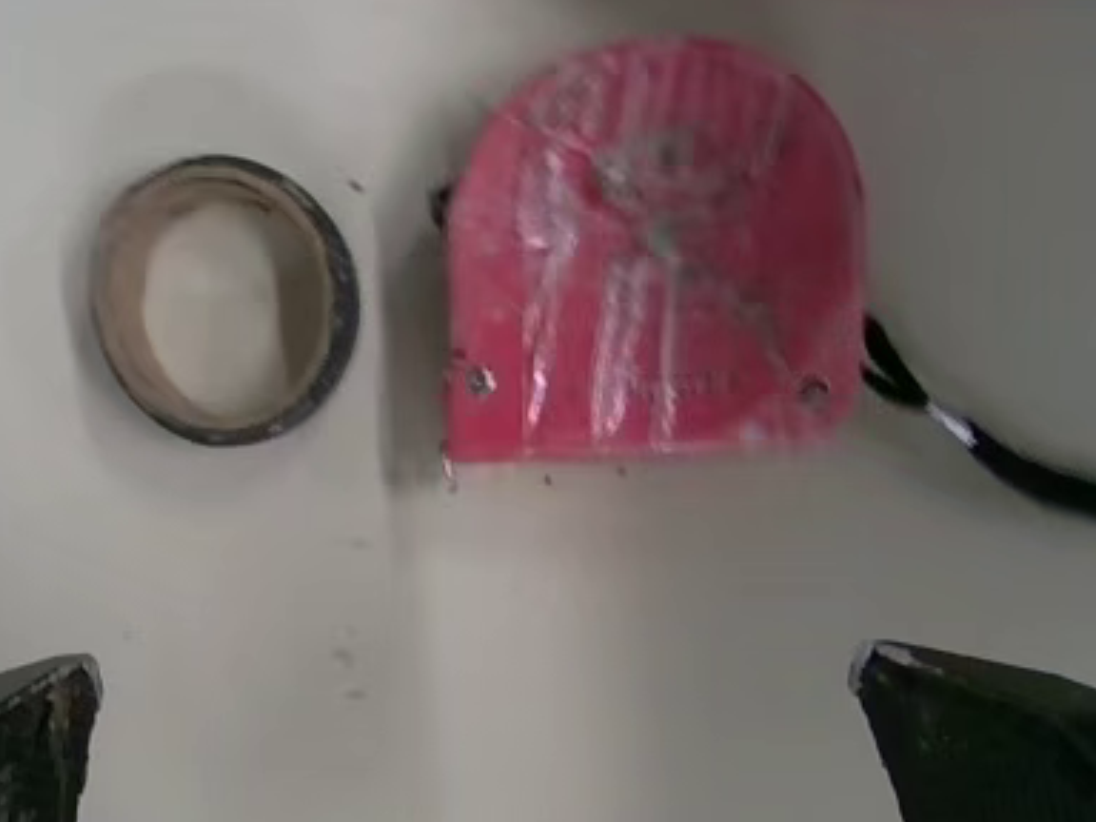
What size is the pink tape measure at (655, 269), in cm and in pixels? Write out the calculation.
Actual size ≈ 5.4 cm
Opposite edges: (655, 41), (655, 455)
Size in the image = 455 − 41 = 414 px
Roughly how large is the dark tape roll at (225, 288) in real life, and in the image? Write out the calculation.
Actual size ≈ 4.1 cm
Opposite edges: (225, 158), (225, 443)
Size in the image = 443 − 158 = 285 px
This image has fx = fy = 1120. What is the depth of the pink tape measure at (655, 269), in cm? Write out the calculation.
Depth = focal length × actual size / size in the image = 1120 × 5.4 / 414 = 14.6 cm
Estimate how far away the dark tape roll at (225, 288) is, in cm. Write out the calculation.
Depth = focal length × actual size / size in the image = 1120 × 4.1 / 285 = 16.1 cm
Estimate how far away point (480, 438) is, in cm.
15.5
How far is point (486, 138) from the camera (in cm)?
14.9
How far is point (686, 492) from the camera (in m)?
0.164
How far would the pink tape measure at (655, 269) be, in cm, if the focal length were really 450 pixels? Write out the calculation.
Depth = focal length × actual size / size in the image = 450 × 5.4 / 414 = 5.9 cm
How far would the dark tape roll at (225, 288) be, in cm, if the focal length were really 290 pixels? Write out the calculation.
Depth = focal length × actual size / size in the image = 290 × 4.1 / 285 = 4.2 cm
